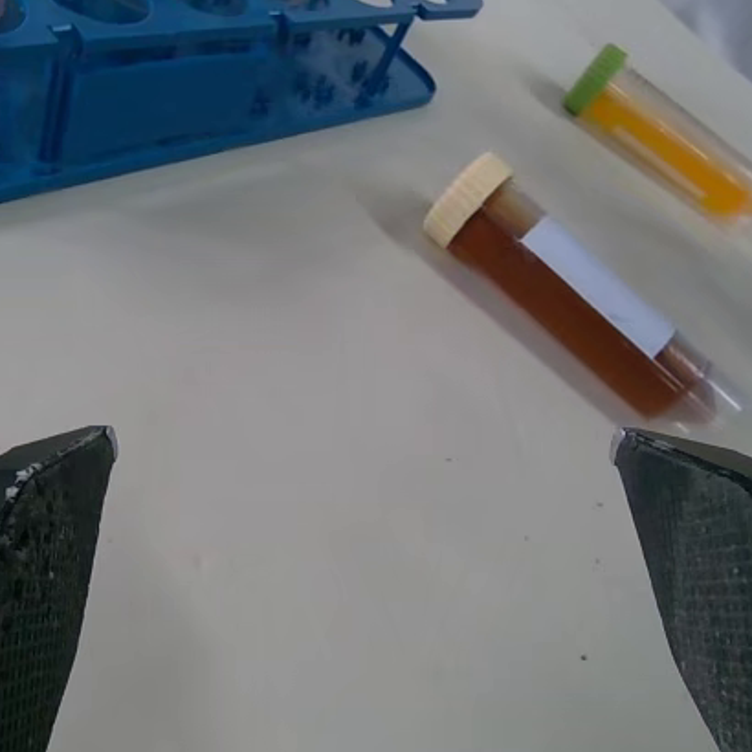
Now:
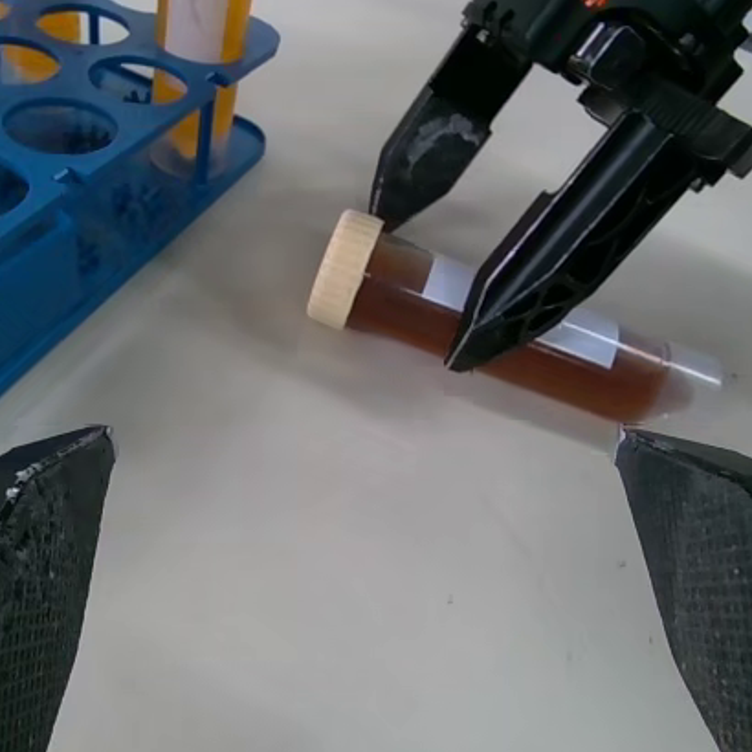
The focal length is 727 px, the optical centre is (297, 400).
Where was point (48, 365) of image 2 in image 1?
[198, 165]
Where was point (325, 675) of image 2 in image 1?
[322, 452]
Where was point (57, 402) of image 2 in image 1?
[195, 191]
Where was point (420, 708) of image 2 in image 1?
[386, 509]
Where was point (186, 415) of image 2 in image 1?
[289, 244]
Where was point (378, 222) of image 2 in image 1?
[509, 170]
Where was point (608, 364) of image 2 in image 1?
[651, 355]
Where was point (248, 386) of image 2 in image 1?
[346, 248]
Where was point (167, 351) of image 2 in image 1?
[293, 198]
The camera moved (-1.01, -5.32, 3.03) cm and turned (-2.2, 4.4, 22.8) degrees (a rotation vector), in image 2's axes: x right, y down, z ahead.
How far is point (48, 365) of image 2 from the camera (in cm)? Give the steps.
Same point in image 1: (198, 165)
Lens distortion: small
With the camera's turn undone = (198, 165) rotated by (2.2, -4.4, -22.8) degrees = (48, 200)
Shift in y = 200 - 365 = -165 px
Pixels from centre = 200 - 400 = -200 px
Depth = (focal length * move down - pixels from centre * move ahead) / shift = (727 * (-5.32) - (-200) * 3.03) / (-165) = (-3867.64 - (-606)) / (-165) = -3261.64 / (-165) = 19.8 cm
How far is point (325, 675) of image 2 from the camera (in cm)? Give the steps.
Same point in image 1: (322, 452)
Lens distortion: small
With the camera's turn undone = (322, 452) rotated by (2.2, -4.4, -22.8) degrees = (280, 422)
Shift in y = 422 - 675 = -253 px
Pixels from centre = 422 - 400 = 22 px
Depth = (focal length * move down - pixels from centre * move ahead) / shift = (727 * (-5.32) - 22 * 3.03) / (-253) = (-3867.64 - 66.66) / (-253) = -3934.3 / (-253) = 15.6 cm
